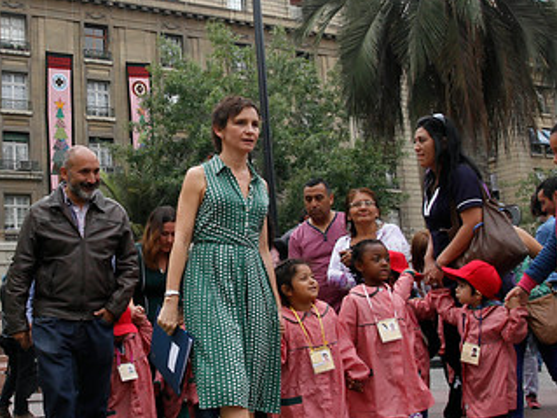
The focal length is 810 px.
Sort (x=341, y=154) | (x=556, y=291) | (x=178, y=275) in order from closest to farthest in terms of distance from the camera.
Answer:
(x=178, y=275)
(x=556, y=291)
(x=341, y=154)

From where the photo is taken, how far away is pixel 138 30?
3940cm

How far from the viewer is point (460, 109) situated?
1553cm

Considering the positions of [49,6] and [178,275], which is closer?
[178,275]

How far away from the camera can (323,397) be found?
13.6 ft

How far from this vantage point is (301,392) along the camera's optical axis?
13.5 feet

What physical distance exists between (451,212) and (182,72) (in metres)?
25.0

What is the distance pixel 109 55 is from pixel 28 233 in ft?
115

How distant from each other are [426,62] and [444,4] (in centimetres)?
120

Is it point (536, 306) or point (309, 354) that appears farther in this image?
point (536, 306)

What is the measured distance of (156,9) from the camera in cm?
3971

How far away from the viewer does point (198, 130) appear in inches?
1115

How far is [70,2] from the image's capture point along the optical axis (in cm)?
3771

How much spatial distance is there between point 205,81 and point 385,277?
24872 millimetres

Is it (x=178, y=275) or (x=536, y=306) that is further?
(x=536, y=306)

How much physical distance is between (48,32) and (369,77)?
25.0 meters

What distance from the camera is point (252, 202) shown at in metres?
4.07

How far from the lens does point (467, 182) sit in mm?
5086

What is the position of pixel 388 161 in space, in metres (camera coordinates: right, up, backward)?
(3.91, 1.70, -29.59)

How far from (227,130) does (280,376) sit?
1250mm

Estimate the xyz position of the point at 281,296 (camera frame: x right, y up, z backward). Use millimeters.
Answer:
(16, -486, -4582)

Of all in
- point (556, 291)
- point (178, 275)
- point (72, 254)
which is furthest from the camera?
point (556, 291)

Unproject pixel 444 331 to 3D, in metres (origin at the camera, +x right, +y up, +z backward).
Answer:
(1.11, -0.82, -5.64)
